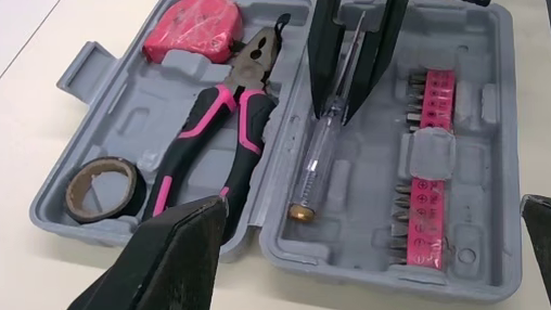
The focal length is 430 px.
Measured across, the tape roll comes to 41 mm.
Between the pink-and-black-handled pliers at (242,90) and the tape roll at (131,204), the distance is 91 mm.
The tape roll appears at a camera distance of 222 mm.
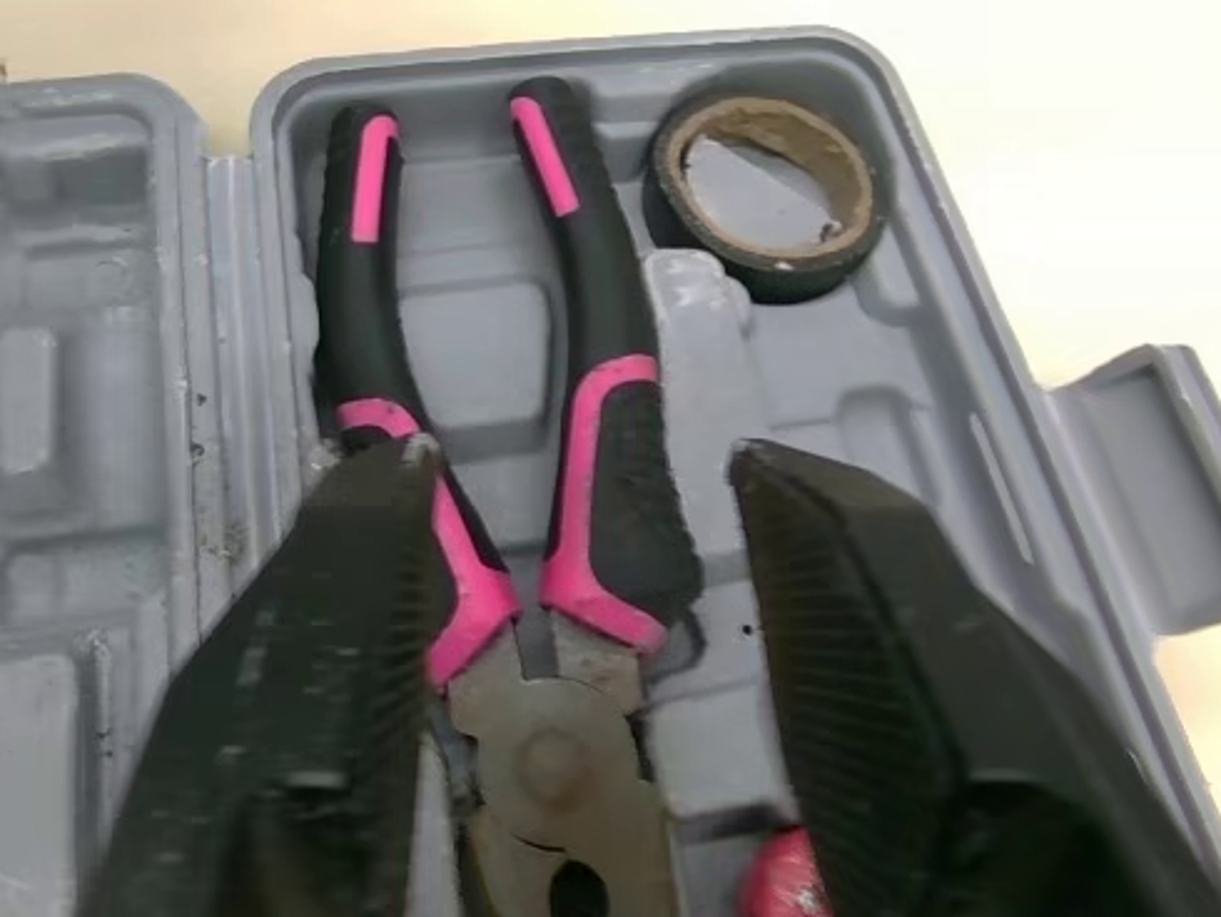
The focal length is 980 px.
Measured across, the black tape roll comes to 42 mm.
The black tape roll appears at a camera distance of 163 mm.
